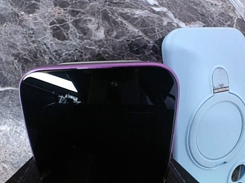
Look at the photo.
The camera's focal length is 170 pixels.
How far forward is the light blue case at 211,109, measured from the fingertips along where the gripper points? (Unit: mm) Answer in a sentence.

Measured along the approach axis, the fingertips are short of the light blue case at 211,109 by 17mm.

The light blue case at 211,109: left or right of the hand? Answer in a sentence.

The light blue case at 211,109 lies to the gripper's right.

